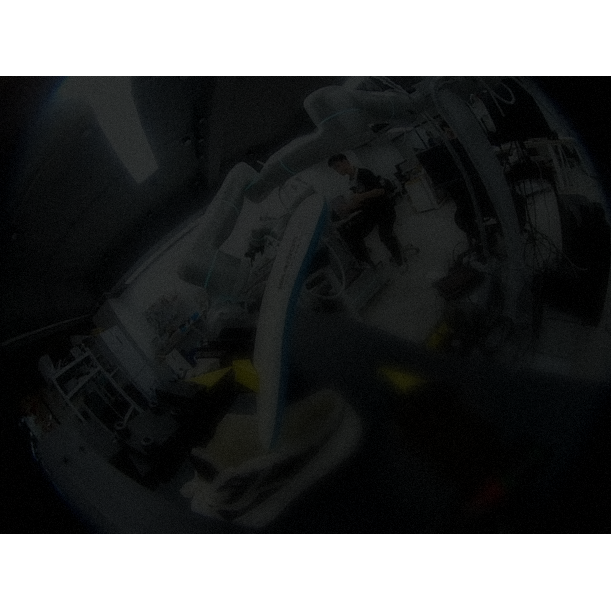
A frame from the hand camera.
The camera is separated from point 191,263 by 364 millimeters.
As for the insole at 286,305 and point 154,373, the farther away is point 154,373.
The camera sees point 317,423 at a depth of 220 millimeters.
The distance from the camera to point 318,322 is 471 millimeters.
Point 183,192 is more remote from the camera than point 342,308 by 1661 millimeters.
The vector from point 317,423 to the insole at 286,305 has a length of 170 millimeters.
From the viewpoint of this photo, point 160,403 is 59 millimeters away.
